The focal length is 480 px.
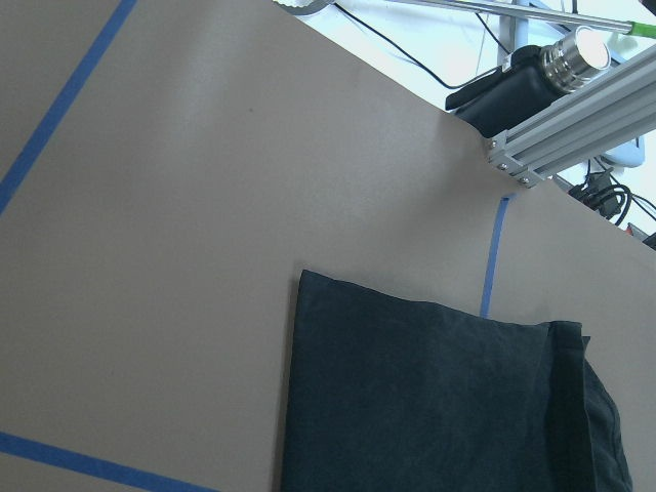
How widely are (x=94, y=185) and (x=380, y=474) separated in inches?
11.87

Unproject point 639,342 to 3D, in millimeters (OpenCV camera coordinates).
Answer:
(370, 112, 565)

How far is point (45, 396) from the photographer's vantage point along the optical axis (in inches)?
11.39

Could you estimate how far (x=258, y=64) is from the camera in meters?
0.417

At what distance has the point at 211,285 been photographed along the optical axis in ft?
1.153

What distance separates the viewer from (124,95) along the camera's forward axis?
357 millimetres

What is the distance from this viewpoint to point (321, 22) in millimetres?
601

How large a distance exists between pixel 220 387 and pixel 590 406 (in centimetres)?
38.0

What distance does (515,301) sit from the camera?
1.606 feet

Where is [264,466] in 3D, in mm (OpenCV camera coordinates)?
(-45, 155, 338)

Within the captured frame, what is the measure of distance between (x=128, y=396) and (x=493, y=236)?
1.218 feet

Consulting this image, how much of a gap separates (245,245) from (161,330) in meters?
0.089

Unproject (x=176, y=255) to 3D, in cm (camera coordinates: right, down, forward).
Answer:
(-11.0, 0.5, 34.6)

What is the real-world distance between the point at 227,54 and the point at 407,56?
0.334 m

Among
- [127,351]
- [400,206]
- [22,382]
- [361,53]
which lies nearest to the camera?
[22,382]

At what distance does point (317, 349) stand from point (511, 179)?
0.305 meters

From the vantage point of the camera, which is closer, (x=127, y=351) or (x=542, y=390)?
(x=127, y=351)

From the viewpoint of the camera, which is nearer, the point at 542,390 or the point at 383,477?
the point at 383,477

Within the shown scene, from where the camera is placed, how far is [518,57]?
0.471 meters

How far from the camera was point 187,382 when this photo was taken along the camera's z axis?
0.327 meters

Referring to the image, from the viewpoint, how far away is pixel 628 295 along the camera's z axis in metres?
0.578

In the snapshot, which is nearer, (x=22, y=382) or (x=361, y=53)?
(x=22, y=382)

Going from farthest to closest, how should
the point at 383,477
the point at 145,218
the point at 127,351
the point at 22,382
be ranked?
the point at 383,477
the point at 145,218
the point at 127,351
the point at 22,382
